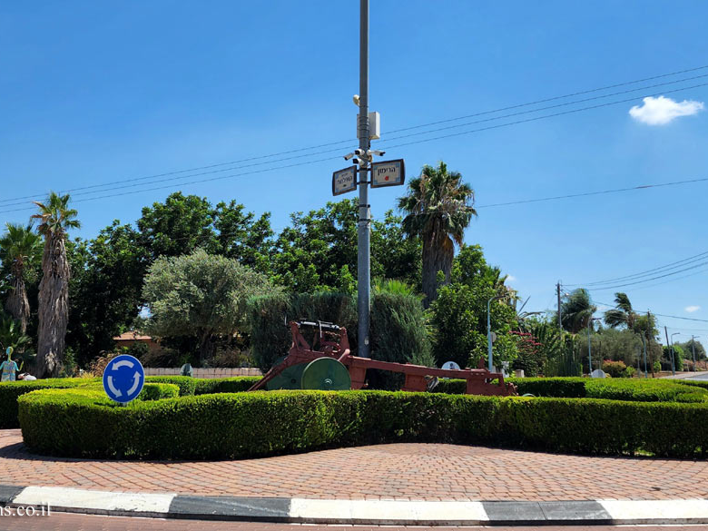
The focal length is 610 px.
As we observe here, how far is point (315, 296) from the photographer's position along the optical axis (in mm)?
21583

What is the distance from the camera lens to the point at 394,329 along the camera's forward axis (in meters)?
20.3

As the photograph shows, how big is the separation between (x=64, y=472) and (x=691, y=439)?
911cm

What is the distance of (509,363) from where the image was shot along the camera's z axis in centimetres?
2786

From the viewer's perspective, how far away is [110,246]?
39.6 metres

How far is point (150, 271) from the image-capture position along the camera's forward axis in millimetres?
34677

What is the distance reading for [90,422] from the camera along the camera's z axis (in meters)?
8.96

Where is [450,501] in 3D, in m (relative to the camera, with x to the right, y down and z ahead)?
(1.05, 2.55, 6.55)

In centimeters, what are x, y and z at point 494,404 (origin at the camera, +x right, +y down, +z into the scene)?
(254, 251, 1095)

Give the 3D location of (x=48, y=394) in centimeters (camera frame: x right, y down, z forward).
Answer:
(-534, 225, 1076)

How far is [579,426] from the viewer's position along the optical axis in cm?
996

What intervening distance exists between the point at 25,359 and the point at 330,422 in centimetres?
2946

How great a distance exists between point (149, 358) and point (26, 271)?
9375mm

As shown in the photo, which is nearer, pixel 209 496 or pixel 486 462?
pixel 209 496

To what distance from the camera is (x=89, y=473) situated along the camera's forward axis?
7.89 metres

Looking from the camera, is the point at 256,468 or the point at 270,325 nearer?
the point at 256,468

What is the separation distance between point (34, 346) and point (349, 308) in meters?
24.1

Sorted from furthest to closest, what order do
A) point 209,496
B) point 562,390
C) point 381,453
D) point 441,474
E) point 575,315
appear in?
point 575,315 → point 562,390 → point 381,453 → point 441,474 → point 209,496

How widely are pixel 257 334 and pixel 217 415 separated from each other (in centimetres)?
1330

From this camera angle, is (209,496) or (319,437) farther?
(319,437)

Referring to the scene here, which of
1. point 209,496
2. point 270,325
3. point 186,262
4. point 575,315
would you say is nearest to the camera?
point 209,496

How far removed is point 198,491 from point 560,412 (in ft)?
20.1

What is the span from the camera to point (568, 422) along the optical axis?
10.0 meters
